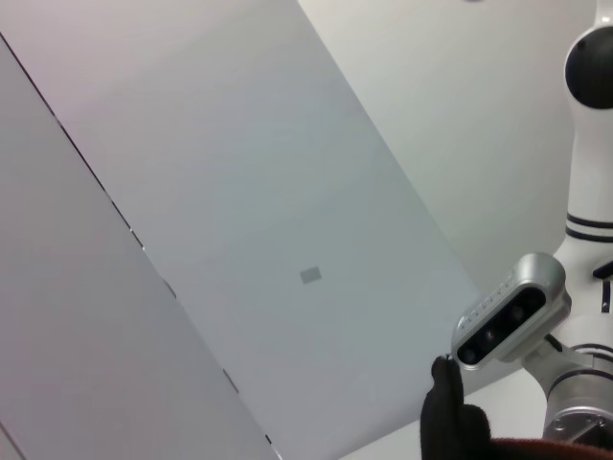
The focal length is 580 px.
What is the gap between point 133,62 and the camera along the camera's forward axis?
2.908 ft

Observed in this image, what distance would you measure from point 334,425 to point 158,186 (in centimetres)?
46.8

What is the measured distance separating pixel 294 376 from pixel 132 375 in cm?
29.1

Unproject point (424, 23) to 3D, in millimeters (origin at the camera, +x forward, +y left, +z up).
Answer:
(945, -200, 337)

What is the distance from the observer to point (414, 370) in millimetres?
913

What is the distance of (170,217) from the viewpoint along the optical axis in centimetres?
91.2

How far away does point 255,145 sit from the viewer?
88.9cm

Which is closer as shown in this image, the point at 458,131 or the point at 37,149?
the point at 37,149

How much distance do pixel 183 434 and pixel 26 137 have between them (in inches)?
17.52

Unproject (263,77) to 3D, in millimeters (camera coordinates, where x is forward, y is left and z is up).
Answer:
(876, 54, 233)

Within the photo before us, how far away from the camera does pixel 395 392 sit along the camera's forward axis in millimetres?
919

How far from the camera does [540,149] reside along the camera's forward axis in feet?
3.149

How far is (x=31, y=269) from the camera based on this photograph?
651mm

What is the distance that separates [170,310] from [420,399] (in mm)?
410

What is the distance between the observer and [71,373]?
620mm

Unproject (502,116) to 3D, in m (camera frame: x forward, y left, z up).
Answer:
(0.958, -0.329, 0.190)

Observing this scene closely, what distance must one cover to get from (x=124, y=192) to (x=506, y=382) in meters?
0.627

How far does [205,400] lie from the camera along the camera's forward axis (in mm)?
851

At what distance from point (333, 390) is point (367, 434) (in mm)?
87

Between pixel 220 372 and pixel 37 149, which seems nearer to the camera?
pixel 37 149
